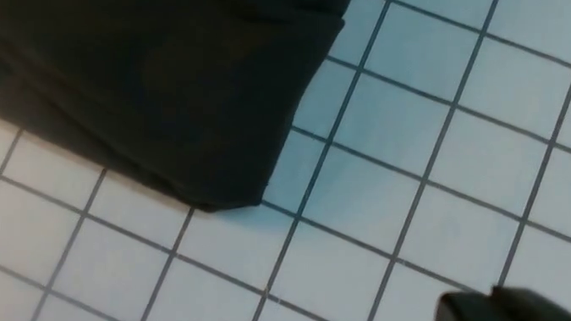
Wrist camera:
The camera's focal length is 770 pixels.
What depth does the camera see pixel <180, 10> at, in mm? 328 millimetres
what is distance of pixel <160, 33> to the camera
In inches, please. 12.9 inches
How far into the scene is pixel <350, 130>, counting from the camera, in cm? 36.7 centimetres
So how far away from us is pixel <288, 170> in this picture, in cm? 36.3 centimetres
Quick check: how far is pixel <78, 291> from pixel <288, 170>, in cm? 11.3 centimetres
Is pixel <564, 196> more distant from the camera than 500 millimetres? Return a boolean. False
